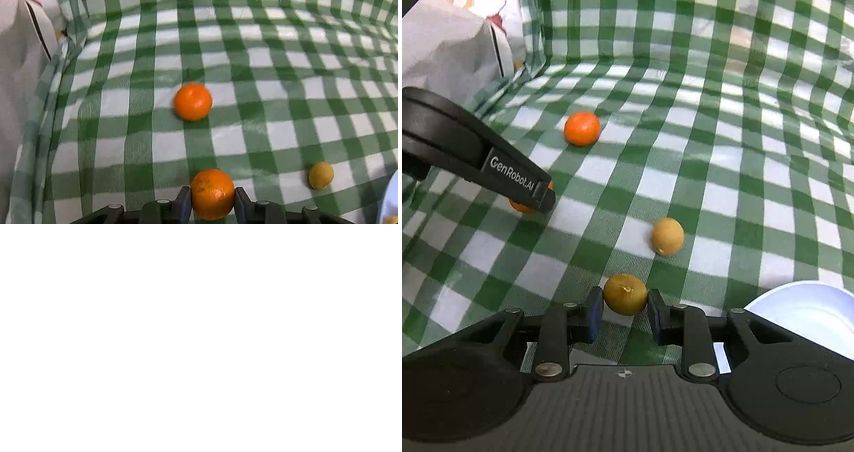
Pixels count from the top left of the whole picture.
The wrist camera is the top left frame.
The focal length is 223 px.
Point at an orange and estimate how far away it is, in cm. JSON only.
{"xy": [213, 193], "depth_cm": 13.8}
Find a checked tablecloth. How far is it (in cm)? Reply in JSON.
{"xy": [279, 58], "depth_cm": 29.0}
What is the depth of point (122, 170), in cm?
19.9
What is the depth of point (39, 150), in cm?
19.2
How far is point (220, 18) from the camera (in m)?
0.324
